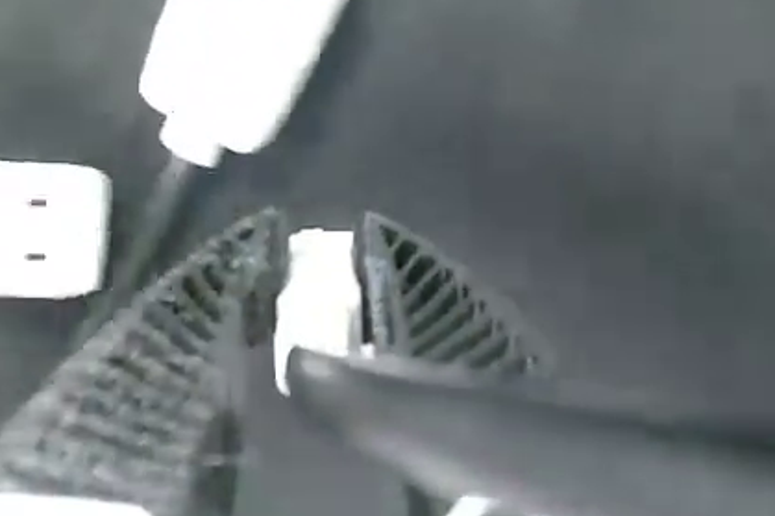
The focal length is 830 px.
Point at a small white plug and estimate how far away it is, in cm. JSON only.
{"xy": [319, 307], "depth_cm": 11.7}
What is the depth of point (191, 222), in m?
0.20
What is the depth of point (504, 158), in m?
0.20
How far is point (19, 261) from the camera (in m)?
0.19
